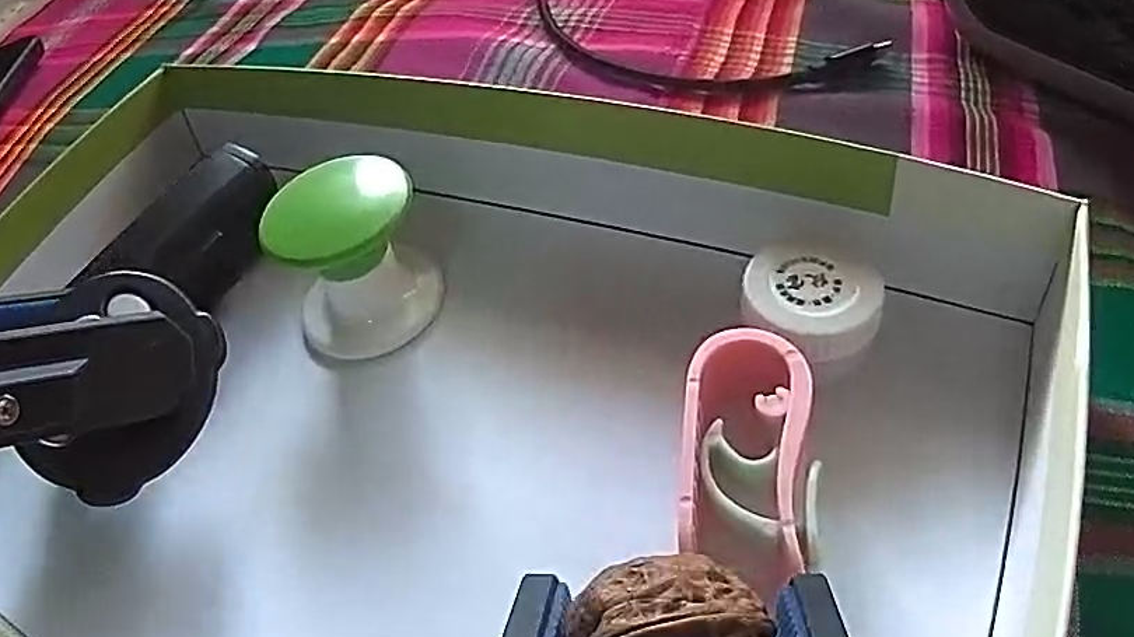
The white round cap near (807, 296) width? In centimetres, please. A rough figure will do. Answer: 3 centimetres
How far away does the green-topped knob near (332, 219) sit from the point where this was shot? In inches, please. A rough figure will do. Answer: 6 inches
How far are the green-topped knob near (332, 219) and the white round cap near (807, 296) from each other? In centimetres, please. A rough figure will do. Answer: 9 centimetres
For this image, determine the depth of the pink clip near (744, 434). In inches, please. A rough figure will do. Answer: 6 inches
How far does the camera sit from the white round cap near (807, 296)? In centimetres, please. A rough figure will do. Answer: 15 centimetres
